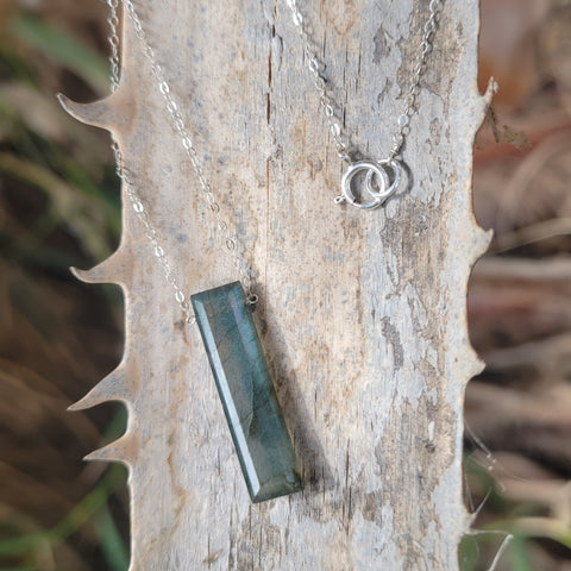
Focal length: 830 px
Question: Teleop here, how wide is the faceted gemstone @ [248, 391] so I can set the jaws?
Answer: The faceted gemstone @ [248, 391]: about 6 mm.

Question: What is the true length of the faceted gemstone @ [248, 391], not its size in pixels?
Answer: Looks like 27 mm.

